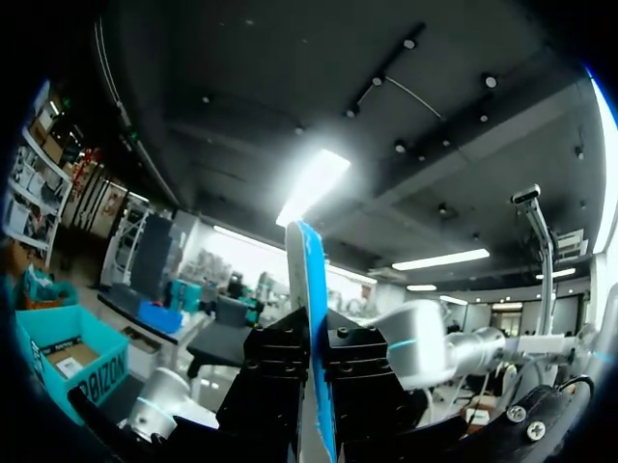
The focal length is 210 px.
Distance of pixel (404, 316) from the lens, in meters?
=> About 0.332 m.
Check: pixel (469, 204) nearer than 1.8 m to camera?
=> No.
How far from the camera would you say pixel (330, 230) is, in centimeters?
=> About 407.7 cm.
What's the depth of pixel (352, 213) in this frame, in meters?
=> About 3.384 m.
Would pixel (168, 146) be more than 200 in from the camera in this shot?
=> No.
